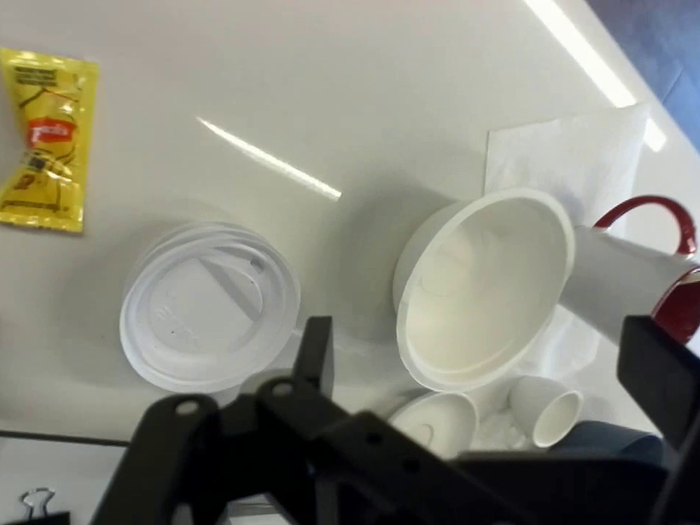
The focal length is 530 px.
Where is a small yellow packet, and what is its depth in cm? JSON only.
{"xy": [52, 142], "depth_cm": 23.2}
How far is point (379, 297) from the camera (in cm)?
38.2
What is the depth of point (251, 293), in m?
0.313
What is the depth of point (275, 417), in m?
0.105
